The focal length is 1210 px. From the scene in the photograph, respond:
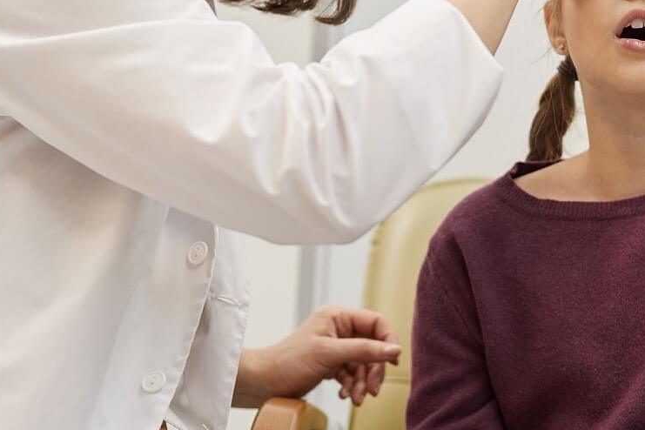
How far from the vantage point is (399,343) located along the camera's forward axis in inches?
71.3

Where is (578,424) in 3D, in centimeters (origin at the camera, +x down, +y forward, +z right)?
(22, 130, 27)

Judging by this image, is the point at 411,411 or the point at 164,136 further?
the point at 411,411

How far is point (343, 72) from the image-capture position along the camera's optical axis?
3.02 feet

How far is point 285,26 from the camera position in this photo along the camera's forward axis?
2083 millimetres

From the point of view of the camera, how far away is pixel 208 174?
2.95 feet

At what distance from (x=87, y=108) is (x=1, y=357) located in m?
0.21

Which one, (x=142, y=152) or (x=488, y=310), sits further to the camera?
(x=488, y=310)

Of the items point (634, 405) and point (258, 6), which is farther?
point (258, 6)

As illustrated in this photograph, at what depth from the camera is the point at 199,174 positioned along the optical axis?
903 mm

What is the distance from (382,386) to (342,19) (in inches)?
21.7

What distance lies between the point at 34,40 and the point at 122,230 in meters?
0.19

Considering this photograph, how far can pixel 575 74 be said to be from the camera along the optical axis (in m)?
1.51

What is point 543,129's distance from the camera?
62.7 inches

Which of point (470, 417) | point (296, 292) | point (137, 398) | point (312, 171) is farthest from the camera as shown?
point (296, 292)

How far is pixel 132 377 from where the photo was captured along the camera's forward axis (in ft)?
3.51

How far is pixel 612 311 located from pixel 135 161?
2.03ft

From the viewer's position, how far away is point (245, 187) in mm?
897

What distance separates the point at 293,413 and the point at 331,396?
2.12ft

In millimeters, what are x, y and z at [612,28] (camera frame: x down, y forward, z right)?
(-204, 1298, 318)

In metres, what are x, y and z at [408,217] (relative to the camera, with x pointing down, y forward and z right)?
(0.00, 1.85, 0.13)

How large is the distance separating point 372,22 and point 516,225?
84cm

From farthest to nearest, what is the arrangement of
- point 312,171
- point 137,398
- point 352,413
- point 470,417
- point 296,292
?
point 296,292 > point 352,413 > point 470,417 > point 137,398 > point 312,171
